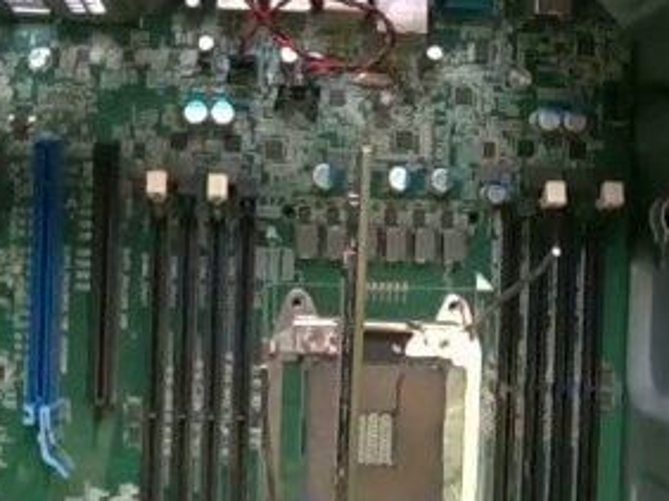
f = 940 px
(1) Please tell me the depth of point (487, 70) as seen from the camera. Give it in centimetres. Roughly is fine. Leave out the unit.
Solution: 34
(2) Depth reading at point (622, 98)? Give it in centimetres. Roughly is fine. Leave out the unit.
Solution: 35
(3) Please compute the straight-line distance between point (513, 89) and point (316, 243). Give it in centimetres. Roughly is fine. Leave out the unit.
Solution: 9
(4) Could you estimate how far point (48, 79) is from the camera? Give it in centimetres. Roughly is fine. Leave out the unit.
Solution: 32
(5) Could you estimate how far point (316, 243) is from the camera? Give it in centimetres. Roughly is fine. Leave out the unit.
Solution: 33
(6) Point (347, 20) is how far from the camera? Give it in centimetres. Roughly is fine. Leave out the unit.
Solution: 32
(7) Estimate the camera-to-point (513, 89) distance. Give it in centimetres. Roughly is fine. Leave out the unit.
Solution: 34
